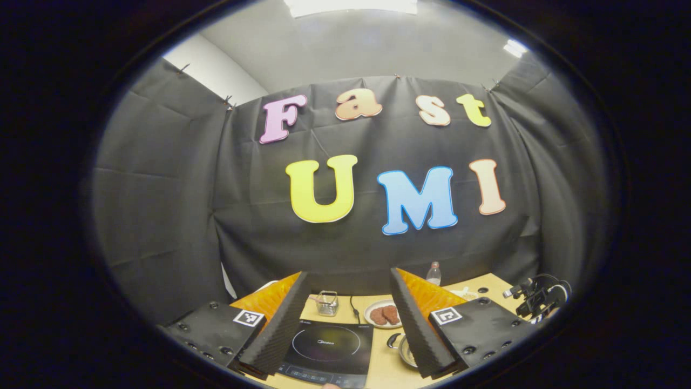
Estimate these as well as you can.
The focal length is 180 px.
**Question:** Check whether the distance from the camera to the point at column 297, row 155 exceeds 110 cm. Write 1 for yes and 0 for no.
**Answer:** 0

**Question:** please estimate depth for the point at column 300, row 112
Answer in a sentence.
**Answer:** Its depth is about 92.9 cm.

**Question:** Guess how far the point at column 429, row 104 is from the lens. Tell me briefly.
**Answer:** Around 81.3 cm.

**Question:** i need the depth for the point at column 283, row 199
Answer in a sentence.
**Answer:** The depth is 81.5 cm.

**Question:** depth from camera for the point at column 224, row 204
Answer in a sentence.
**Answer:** I'd estimate 83.5 cm.

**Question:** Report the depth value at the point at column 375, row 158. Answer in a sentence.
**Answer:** I'd say 79.6 cm.

